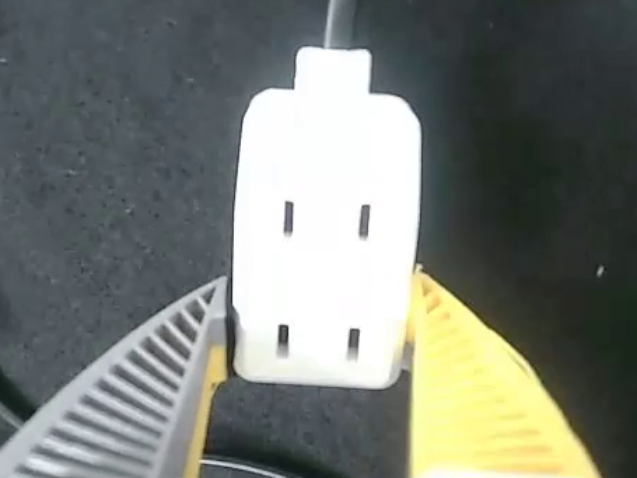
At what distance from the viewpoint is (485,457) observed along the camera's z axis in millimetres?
85

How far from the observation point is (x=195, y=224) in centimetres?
15.1

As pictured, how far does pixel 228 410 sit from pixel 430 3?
10.6cm

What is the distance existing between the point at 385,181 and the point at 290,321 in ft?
0.098

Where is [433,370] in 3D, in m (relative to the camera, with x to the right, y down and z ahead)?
(0.018, 0.020, 0.101)

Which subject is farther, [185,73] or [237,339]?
[185,73]

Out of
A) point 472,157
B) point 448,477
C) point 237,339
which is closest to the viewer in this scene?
point 448,477

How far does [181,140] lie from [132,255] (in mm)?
31

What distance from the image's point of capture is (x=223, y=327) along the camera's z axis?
0.113 m

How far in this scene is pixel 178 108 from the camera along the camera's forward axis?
0.148m

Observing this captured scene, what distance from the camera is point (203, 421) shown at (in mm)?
101

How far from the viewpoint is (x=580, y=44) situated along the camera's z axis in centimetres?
13.9

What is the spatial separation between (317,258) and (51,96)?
0.281ft

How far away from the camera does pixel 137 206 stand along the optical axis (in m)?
0.152

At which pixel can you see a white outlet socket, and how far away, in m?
(326, 180), 0.107 m

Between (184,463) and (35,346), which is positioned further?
(35,346)

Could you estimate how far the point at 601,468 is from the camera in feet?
0.493

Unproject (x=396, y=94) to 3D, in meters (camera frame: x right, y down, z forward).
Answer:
(0.018, -0.033, 0.144)
